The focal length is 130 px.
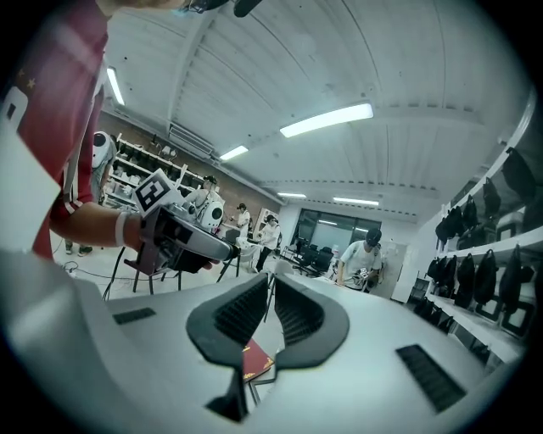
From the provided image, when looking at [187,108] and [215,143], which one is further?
[215,143]

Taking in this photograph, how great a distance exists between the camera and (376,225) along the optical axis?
12.388ft

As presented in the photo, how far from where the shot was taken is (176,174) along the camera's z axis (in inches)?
119.44

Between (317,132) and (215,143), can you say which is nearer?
(317,132)

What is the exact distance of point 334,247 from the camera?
13.693ft

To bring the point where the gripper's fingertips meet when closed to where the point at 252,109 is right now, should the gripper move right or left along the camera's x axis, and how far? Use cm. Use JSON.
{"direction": "left", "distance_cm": 29.6}

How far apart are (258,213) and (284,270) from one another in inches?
150.88

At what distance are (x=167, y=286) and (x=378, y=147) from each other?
372.2 centimetres

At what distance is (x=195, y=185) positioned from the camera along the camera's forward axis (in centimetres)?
341.6

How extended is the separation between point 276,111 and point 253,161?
2.103 metres

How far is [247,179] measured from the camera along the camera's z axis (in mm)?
4848

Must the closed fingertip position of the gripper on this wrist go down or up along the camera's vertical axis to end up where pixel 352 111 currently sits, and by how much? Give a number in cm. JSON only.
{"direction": "up", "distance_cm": 106.1}

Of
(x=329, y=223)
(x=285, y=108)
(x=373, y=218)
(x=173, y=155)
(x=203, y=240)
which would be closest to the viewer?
(x=203, y=240)

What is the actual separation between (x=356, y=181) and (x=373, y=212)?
6.648ft

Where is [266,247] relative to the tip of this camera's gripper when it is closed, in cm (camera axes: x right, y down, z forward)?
(-8.8, 84.9, 301.5)

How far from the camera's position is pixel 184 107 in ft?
6.344

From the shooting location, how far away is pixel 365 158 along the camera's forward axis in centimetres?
193.1

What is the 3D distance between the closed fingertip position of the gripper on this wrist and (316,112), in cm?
210.3

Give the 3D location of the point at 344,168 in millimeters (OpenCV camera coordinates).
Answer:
(1593, -948, 2481)

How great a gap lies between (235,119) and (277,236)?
275.2 cm

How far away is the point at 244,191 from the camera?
4967mm

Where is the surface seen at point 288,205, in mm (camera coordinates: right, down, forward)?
(778, -269, 5406)

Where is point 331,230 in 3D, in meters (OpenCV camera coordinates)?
(2.341, 0.708, 4.644)

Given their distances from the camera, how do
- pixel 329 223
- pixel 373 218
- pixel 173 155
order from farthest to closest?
pixel 329 223
pixel 373 218
pixel 173 155

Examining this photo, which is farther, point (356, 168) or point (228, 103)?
point (356, 168)

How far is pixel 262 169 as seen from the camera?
4099 mm

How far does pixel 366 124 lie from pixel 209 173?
429.7cm
